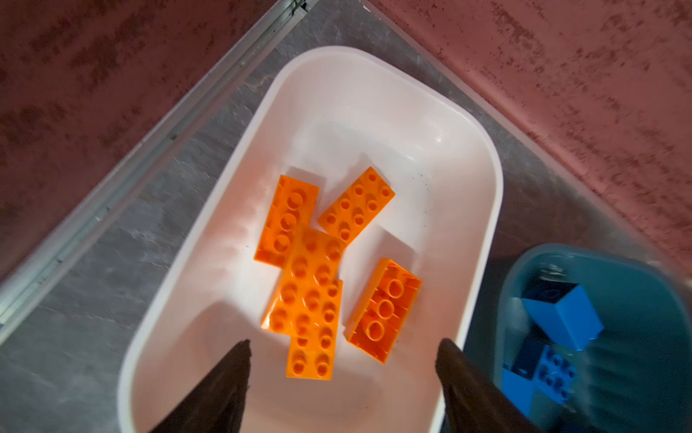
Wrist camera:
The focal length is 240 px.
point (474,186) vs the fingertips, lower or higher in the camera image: higher
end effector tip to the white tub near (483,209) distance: 132 millimetres
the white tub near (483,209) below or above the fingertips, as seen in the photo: above
